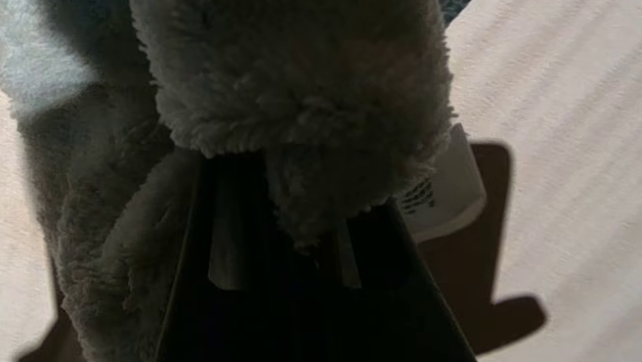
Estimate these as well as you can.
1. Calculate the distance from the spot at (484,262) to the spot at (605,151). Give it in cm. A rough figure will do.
roughly 4 cm
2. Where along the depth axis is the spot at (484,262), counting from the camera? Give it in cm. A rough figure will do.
Roughly 18 cm from the viewpoint.
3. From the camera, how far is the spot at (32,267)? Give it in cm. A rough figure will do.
I'd estimate 16 cm.
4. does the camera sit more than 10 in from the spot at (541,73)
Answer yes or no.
no
